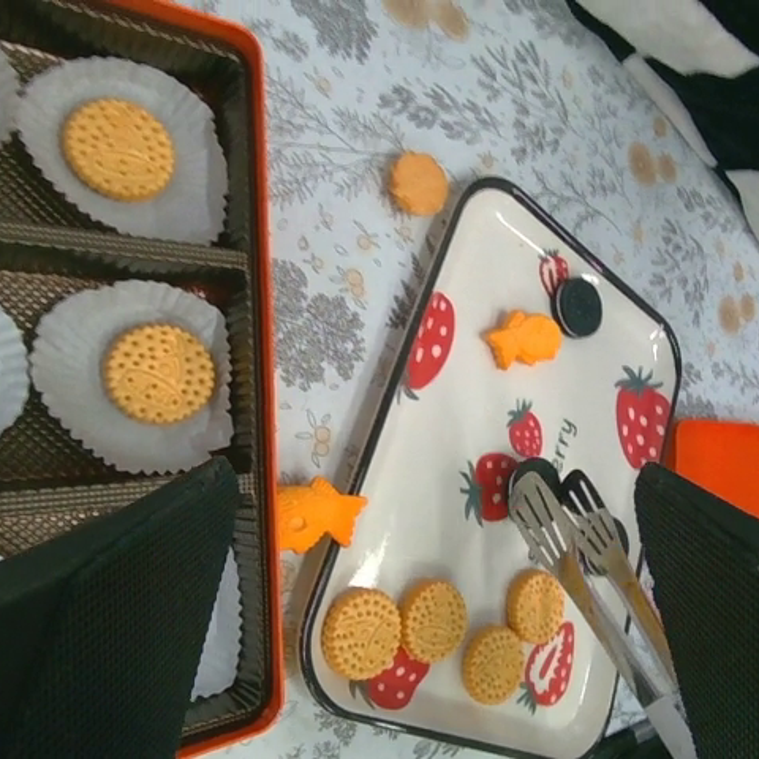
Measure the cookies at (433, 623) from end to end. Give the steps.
True size ≈ 4.9 cm
Edge pixels: (431, 579), (435, 661)
Apparent size = sqrt((435 - 431)^2 + (661 - 579)^2) = 82 px
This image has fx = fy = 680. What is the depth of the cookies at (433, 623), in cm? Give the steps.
Distance from the camera = focal length * true size / apparent size = 680 * 4.9 / 82 = 40.6 cm
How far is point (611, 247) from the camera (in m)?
0.570
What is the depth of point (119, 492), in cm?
29.2
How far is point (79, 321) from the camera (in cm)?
29.9
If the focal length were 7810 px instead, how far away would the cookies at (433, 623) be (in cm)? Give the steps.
Distance from the camera = focal length * true size / apparent size = 7810 * 4.9 / 82 = 466.7 cm
